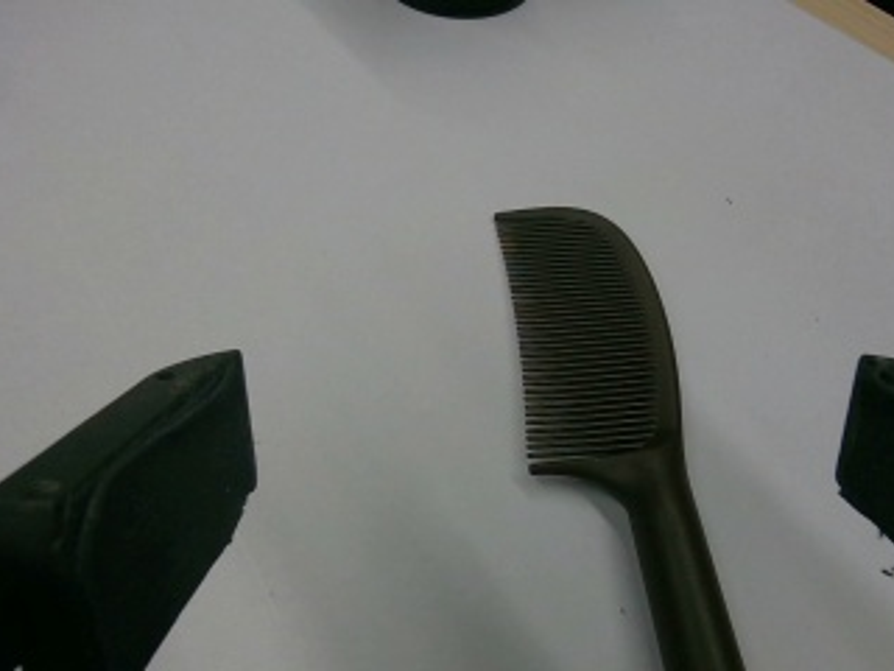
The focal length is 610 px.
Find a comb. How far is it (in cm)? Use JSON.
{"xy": [590, 322], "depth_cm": 20.0}
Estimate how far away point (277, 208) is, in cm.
22.4
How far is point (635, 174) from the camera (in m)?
0.252
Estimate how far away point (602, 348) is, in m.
0.194
